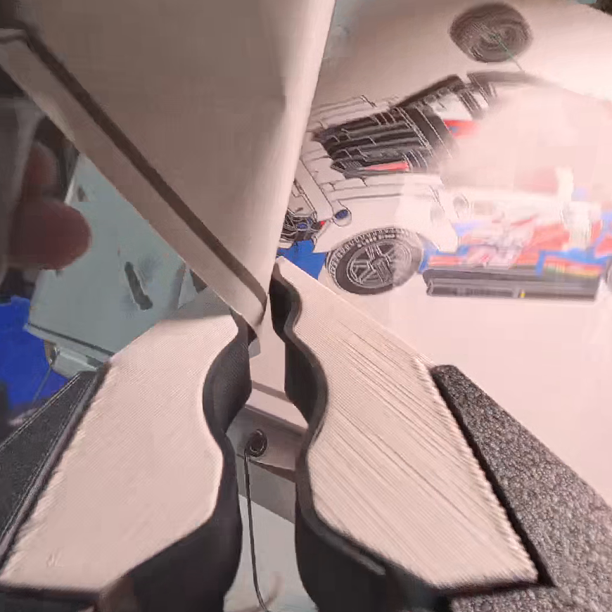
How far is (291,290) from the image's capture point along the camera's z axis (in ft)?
0.395

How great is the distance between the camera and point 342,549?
69 mm

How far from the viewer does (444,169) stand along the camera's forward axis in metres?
0.231

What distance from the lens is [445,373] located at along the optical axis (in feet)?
0.316

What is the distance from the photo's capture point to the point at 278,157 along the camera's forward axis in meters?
0.091

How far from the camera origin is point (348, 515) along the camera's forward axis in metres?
0.071

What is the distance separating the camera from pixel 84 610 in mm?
59

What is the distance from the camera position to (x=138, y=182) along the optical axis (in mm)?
92
